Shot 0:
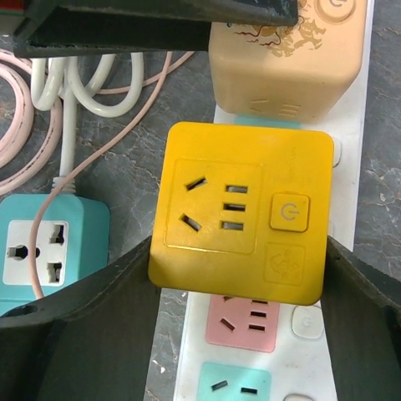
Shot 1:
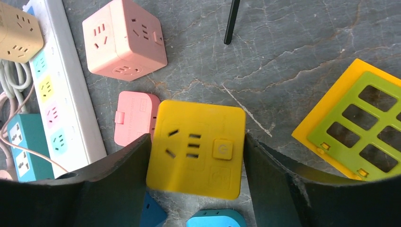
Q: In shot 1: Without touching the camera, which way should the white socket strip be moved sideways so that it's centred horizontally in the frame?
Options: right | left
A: right
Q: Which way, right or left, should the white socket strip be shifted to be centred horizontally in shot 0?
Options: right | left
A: left
